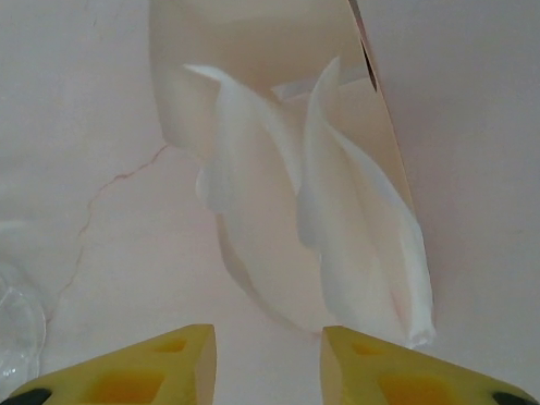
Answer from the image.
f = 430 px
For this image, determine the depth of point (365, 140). Close to 22.7 cm.
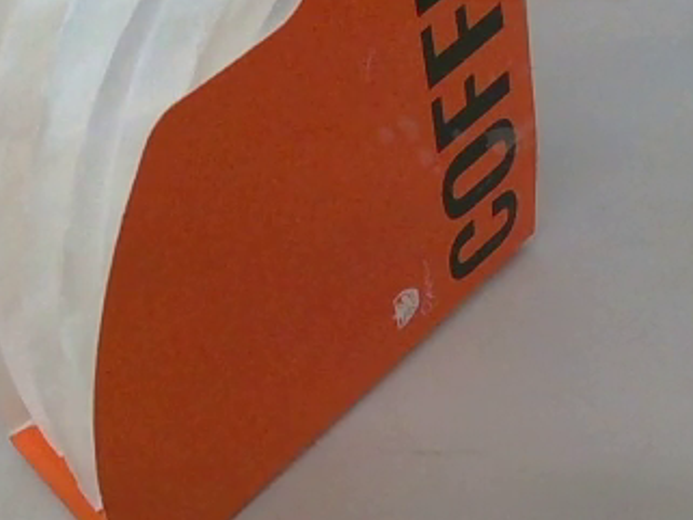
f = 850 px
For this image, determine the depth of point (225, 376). Close to 15.4 cm.
